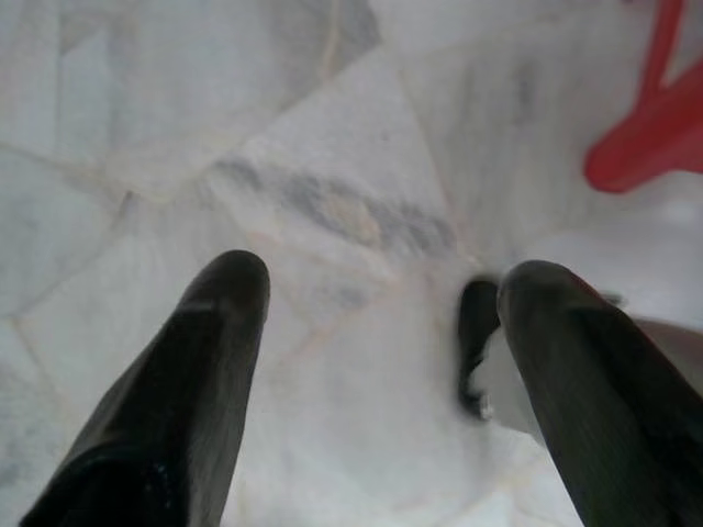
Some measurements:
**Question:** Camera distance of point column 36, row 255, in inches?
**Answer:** Point column 36, row 255 sits about 29.7 inches away.

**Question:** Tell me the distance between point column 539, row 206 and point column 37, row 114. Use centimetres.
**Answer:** Just about 87.4 centimetres.

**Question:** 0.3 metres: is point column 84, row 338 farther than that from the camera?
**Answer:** Yes.

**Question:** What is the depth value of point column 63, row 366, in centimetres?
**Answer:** I'd estimate 72.4 centimetres.

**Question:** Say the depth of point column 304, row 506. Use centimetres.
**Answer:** 65.8 centimetres.

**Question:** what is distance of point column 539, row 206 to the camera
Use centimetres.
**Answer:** It's about 64.7 centimetres away.

